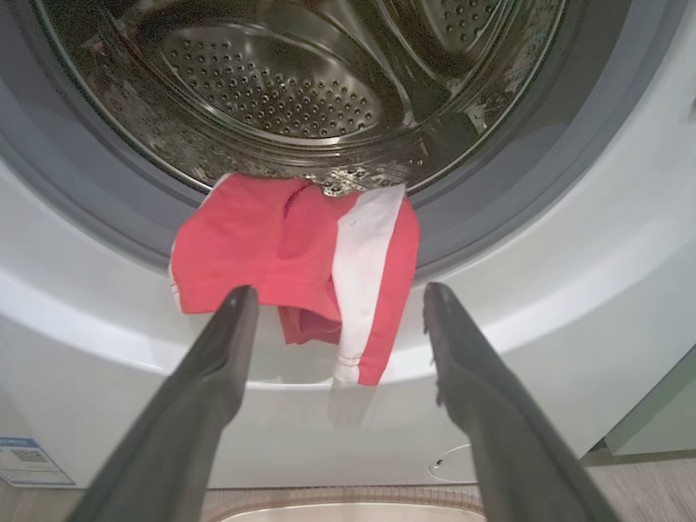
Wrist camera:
* **the point at x=565, y=74 distance to camera (cm):** 21.5
* **further back: the point at x=8, y=103 or the point at x=662, y=175:** point at x=662, y=175
* **the point at x=659, y=106-the point at x=3, y=337 closer to camera:** point at x=659, y=106
* **3D dist the point at x=12, y=359 to the point at x=8, y=103 (cm):** 18.7
* **viewer distance to the point at x=89, y=254 (cm):** 25.5
* **depth to the point at x=12, y=359 (cm):** 29.1
* **range the point at x=659, y=106 to the point at x=565, y=74 (cm):** 4.9
